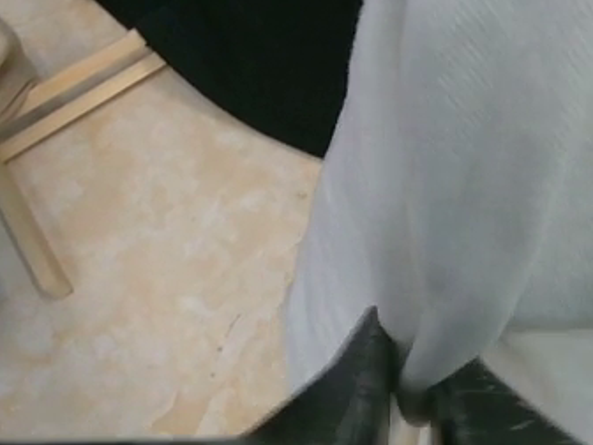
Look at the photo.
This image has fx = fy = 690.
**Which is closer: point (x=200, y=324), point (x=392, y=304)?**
Point (x=392, y=304).

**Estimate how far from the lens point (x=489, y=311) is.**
12.0 cm.

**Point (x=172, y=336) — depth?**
50.2 cm.

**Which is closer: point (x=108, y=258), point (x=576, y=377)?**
Point (x=576, y=377).

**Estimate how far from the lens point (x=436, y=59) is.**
10.7 cm.

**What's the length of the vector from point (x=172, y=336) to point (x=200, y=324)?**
2.1 cm.

